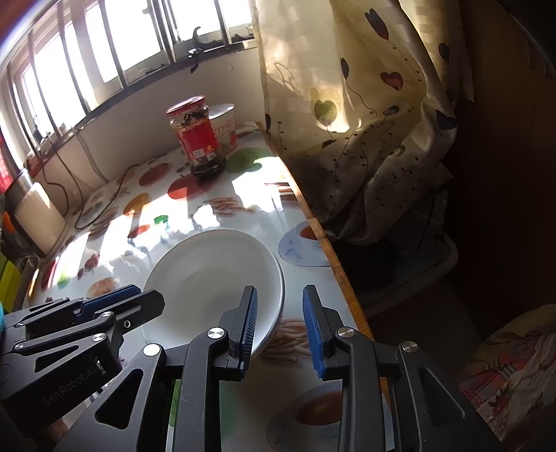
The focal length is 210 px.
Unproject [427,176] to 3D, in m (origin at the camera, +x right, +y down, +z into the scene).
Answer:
(0.281, -0.113, 0.318)

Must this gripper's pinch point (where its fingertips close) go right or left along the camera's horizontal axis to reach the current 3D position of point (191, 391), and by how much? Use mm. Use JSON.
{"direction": "left", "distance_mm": 27}

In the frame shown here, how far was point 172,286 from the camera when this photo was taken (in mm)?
157

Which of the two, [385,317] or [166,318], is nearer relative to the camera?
[166,318]

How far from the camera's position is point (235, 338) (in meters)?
0.076

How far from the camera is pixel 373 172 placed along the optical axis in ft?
1.213

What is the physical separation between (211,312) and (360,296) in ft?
1.397

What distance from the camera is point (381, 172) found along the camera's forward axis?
0.352 m

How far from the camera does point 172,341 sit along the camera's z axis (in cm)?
12.8

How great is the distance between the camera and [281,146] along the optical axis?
442 mm

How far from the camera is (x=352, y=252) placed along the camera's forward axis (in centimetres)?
50.6

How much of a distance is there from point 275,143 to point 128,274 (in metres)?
0.388

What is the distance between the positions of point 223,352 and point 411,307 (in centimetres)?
84.1

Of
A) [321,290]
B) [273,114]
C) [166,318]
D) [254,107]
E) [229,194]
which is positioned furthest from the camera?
[254,107]

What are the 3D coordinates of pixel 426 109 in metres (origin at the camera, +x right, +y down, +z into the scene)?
(0.268, -0.229, 0.264)

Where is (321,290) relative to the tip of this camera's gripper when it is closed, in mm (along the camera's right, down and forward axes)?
(37, 11, 52)

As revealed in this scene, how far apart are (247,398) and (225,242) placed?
0.420 ft

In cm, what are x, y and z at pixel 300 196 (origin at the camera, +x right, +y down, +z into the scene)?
(2.9, -5.1, 26.9)

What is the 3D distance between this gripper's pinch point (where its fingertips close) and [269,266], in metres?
0.022

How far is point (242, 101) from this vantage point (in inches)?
18.23

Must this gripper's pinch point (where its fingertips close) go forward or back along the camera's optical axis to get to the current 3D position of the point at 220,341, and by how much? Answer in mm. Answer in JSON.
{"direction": "back", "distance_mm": 57}

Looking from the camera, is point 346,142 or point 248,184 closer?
point 248,184

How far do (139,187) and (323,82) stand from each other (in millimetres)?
423

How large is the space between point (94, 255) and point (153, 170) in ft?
0.823

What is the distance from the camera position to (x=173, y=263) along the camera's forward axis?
0.162 meters

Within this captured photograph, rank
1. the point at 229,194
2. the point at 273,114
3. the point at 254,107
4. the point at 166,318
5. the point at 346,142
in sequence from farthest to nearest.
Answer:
the point at 254,107, the point at 273,114, the point at 346,142, the point at 229,194, the point at 166,318

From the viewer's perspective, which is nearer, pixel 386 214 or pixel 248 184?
pixel 248 184
